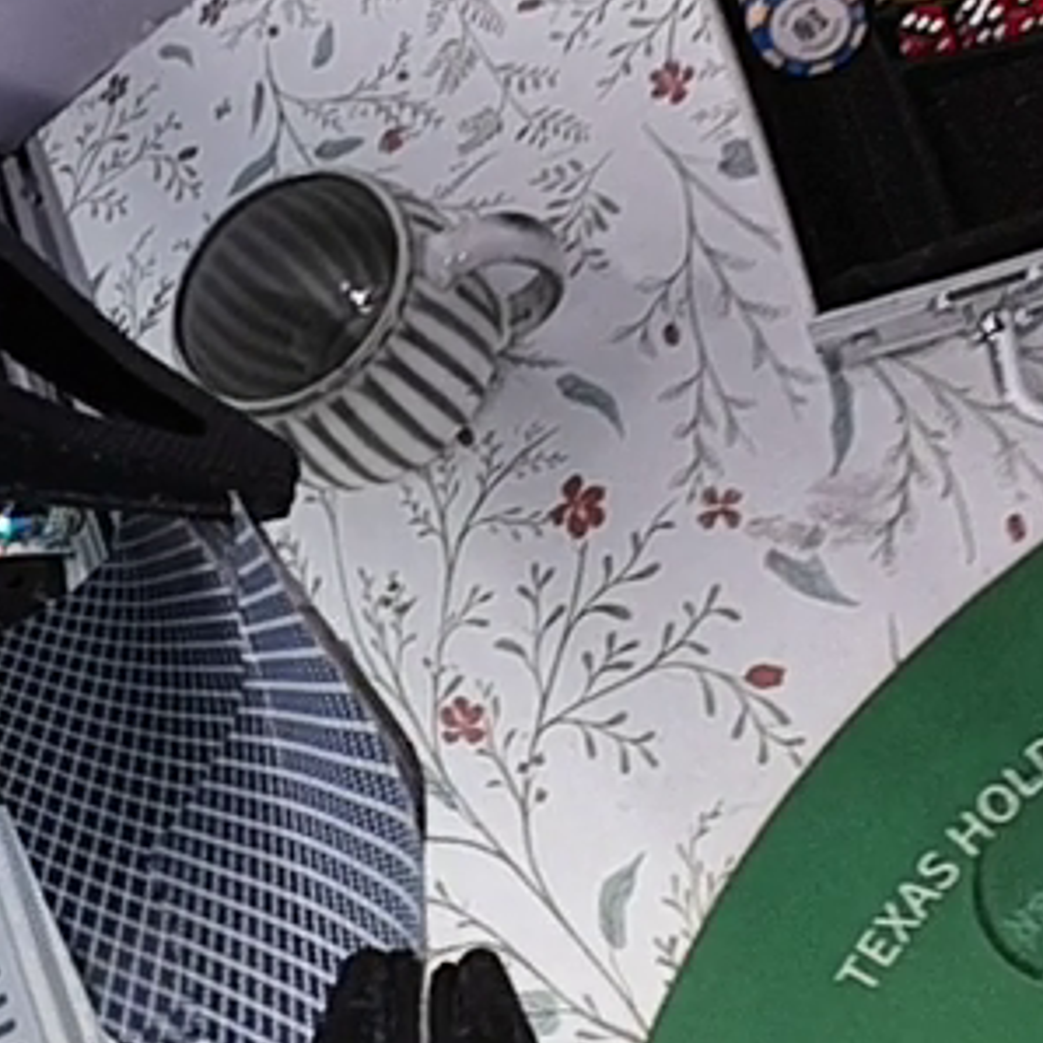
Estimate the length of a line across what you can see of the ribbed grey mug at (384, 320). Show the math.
Physical size ≈ 10.4 cm
Opposite edges: (231, 206), (484, 394)
Size in the image = √((484 − 231)² + (394 − 206)²) = 315 px
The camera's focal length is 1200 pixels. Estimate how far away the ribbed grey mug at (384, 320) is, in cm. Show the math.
Depth = focal length × physical size / size in the image = 1200 × 10.4 / 315 = 39.6 cm
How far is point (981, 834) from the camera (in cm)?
27.8
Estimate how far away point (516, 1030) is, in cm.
7.7
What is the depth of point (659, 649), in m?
0.345
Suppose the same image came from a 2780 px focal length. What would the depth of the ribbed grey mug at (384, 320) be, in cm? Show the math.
Depth = focal length × physical size / size in the image = 2780 × 10.4 / 315 = 91.8 cm
